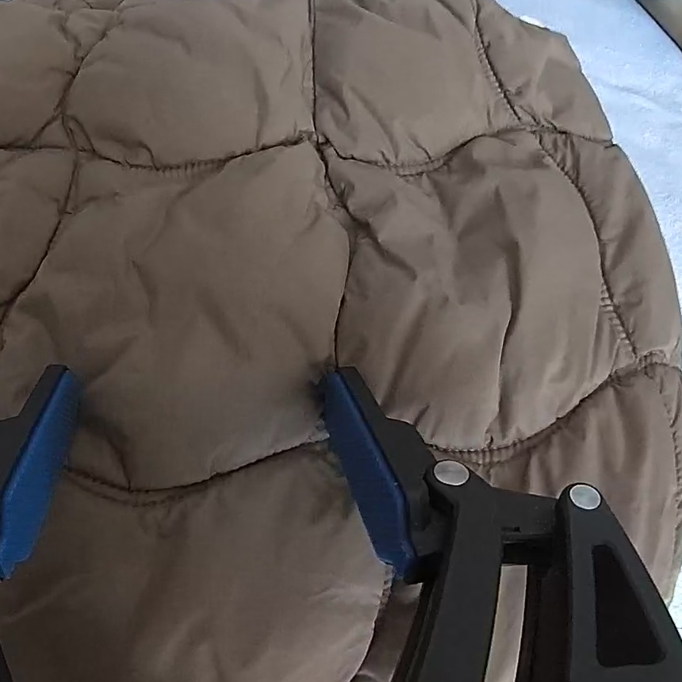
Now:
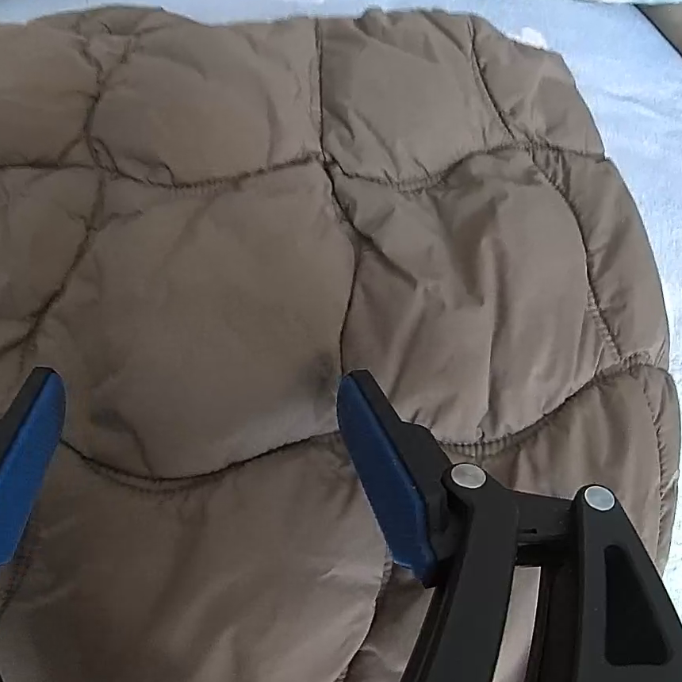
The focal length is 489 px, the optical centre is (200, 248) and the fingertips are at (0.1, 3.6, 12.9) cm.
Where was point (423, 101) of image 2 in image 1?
[423, 78]
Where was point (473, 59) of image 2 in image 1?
[477, 35]
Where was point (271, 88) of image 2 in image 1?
[260, 63]
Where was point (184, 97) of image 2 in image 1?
[167, 72]
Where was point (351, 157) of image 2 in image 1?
[346, 137]
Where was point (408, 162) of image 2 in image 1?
[407, 144]
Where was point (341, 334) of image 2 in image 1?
[335, 330]
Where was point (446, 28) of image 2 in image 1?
[447, 2]
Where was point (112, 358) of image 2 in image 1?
[91, 356]
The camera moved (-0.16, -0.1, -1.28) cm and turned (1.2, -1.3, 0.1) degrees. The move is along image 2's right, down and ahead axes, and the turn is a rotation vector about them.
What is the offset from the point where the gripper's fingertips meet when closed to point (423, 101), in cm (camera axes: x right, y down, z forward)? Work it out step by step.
Match in image 1: (423, 78)
Lens distortion: too large to triangulate
Depth ≈ 16.5 cm
Right of the camera ≈ 8.4 cm
Down from the camera ≈ -5.6 cm
From the fingertips = (right, down, depth) − fingertips = (8.4, -5.6, 16.5) − (0.1, 3.6, 12.9) = (8.3, -9.2, 3.6) cm
Between the fingers? no
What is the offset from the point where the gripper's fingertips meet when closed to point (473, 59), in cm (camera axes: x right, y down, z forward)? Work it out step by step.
Match in image 1: (477, 35)
Lens distortion: too large to triangulate
Depth ≈ 16.6 cm
Right of the camera ≈ 11.2 cm
Down from the camera ≈ -7.7 cm
From the fingertips = (right, down, depth) − fingertips = (11.2, -7.7, 16.6) − (0.1, 3.6, 12.9) = (11.1, -11.3, 3.7) cm
Between the fingers? no
